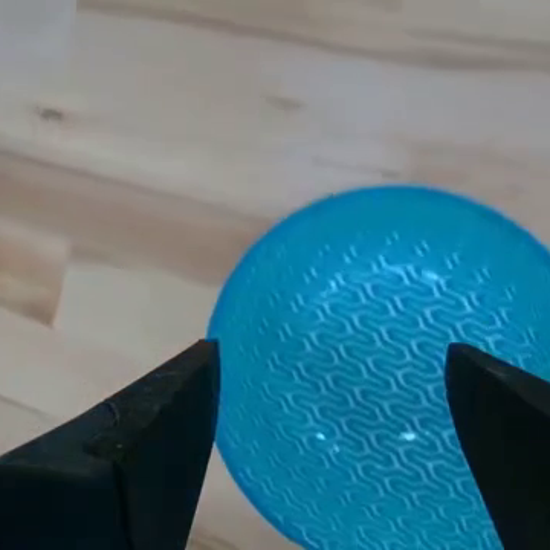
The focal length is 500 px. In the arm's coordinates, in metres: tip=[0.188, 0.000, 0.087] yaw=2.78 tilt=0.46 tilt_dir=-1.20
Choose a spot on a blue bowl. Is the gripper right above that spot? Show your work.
Blue bowl: at (397, 272)
Where the gripper would land: (364, 336)
Gap right in the image ≈ 0.010 m
Gap up in the image ≈ 0.019 m
Image right, in the arm's axes = (cos(yaw), sin(yaw)) = (cos(2.78), sin(2.78)) = (-0.935, 0.354)
Image up, in the arm's axes = (-sin(yaw), cos(yaw)) = (-0.354, -0.935)
Move = gap right × image right + gap up × image up = 0.010 × (-0.935, 0.354) + 0.019 × (-0.354, -0.935) = (-0.016, -0.014) m
New position = tip + move = (0.188, 0.000) + (-0.016, -0.014) = (0.172, -0.014) m
Length of the move = √((-0.016)² + (-0.014)²) = 0.021 m
Lined up (within 0.02 m)? 0.021 ≥ 0.02, so no
